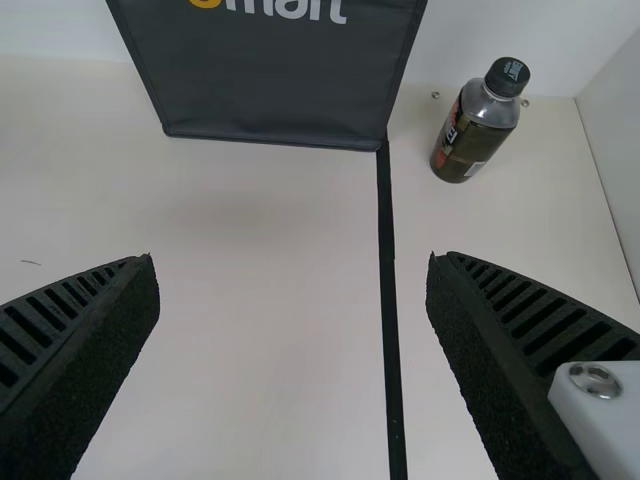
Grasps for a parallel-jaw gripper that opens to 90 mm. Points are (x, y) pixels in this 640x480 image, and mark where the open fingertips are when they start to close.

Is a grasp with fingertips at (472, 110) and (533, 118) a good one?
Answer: No

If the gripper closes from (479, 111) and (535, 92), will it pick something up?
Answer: Yes

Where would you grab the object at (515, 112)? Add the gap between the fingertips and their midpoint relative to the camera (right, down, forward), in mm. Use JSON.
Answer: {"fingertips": [[475, 65], [530, 114]], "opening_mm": 84, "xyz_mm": [197, -164, 423]}

